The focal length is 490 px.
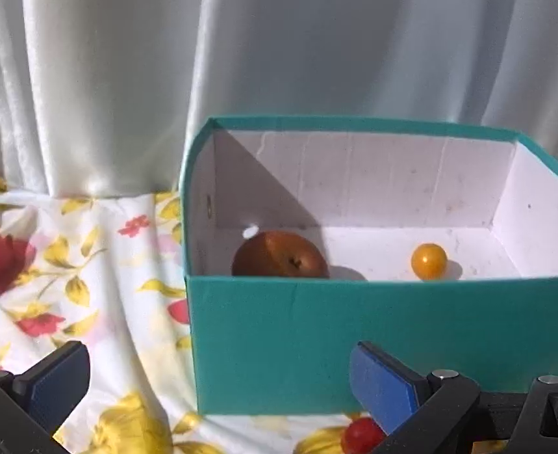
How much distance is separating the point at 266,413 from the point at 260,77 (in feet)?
0.981

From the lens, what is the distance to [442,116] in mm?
525

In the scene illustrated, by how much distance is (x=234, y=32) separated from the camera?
39.9cm

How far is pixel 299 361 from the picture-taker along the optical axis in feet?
0.816

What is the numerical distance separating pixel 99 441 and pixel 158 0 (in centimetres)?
34.7

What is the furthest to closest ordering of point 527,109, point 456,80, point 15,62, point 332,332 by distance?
1. point 527,109
2. point 456,80
3. point 15,62
4. point 332,332

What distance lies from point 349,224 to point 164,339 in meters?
0.207

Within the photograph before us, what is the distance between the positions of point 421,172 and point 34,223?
36.4 cm

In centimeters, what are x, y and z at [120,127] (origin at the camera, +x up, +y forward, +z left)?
(9.3, 42.9, 14.6)

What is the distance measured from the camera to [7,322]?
0.313 meters

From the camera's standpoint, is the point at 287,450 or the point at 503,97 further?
the point at 503,97

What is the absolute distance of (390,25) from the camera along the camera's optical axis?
45.4cm

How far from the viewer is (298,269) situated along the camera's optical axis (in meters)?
0.322

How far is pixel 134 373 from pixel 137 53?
271 mm

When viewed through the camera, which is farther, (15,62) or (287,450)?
(15,62)

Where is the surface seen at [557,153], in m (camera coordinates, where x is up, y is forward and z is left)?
(0.102, 0.604, -0.397)

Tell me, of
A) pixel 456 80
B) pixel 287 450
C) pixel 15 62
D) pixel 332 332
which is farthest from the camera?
pixel 456 80

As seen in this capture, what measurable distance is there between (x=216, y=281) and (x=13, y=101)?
323 millimetres

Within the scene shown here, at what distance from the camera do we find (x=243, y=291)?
8.68 inches

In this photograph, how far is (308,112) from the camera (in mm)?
486

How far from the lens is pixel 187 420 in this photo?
27.2 centimetres

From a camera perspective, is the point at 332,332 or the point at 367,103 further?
the point at 367,103

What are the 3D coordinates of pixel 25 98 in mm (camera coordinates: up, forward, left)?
(123, 402, 235)
